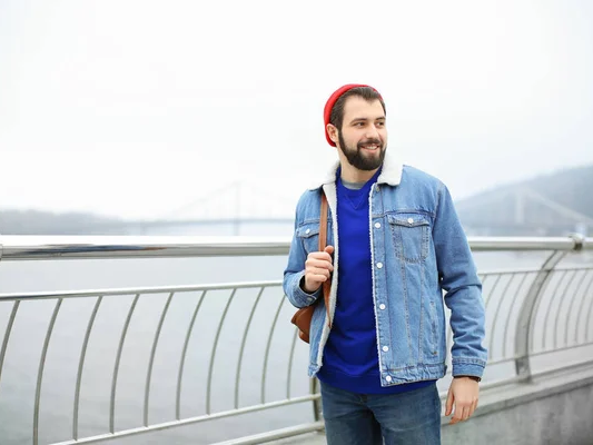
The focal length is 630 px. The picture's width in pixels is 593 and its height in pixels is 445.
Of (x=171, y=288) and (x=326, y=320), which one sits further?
(x=171, y=288)

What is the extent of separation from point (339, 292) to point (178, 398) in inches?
40.4

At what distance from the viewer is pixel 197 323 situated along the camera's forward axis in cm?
253

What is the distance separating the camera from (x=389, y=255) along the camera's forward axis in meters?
1.37

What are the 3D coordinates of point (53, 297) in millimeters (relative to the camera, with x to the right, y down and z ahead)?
(-712, 220, 1841)

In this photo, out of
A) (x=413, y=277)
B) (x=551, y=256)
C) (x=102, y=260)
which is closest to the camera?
(x=413, y=277)

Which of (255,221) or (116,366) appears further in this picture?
(255,221)

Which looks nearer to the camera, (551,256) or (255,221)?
(551,256)

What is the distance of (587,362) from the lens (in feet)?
11.9

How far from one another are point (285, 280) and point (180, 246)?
1.57 feet

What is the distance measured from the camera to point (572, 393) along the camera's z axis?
332 centimetres

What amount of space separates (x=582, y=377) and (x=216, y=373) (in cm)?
193

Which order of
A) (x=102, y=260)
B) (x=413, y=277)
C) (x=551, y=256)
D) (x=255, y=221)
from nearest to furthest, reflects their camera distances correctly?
1. (x=413, y=277)
2. (x=102, y=260)
3. (x=551, y=256)
4. (x=255, y=221)

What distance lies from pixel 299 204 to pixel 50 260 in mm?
680

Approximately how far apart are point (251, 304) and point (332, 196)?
117 centimetres

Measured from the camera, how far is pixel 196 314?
7.38 feet

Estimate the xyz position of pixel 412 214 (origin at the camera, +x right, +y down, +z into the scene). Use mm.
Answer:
(255, -18, 1394)

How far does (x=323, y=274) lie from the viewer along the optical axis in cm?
133

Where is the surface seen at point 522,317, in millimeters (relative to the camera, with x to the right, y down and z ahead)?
(1158, 488, 3252)

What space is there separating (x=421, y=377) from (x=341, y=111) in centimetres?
60

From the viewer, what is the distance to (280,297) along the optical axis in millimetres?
2601

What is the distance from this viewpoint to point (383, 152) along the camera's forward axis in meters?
1.40

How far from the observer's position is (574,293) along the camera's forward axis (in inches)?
143
